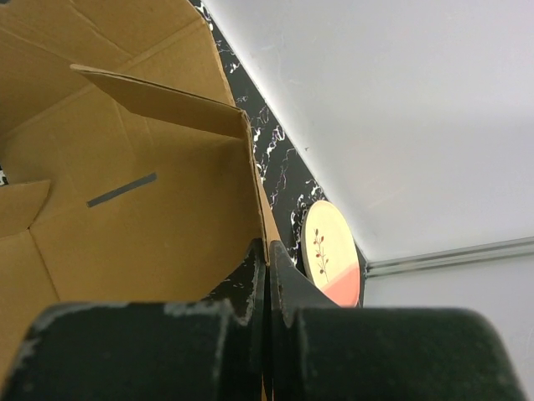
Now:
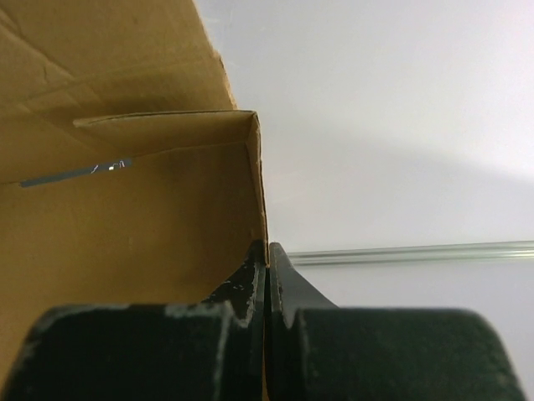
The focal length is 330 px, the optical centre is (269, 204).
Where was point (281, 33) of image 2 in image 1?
[335, 37]
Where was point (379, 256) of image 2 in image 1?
[510, 250]
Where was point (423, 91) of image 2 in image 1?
[522, 45]
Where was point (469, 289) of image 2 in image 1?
out of view
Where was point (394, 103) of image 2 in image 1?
[484, 71]
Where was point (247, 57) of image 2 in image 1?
[308, 70]
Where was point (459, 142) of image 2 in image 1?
out of view
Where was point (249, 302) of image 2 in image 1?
on the gripper
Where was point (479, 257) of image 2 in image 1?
out of view
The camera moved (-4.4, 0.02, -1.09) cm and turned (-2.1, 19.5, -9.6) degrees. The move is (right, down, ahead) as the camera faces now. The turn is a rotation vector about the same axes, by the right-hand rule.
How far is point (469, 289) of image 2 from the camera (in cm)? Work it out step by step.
Match in image 1: out of view, so can't triangulate
Depth by eye ≈ 67.9 cm
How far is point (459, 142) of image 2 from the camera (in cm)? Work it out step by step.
Match in image 1: out of view, so can't triangulate
Depth by eye ≈ 58.0 cm
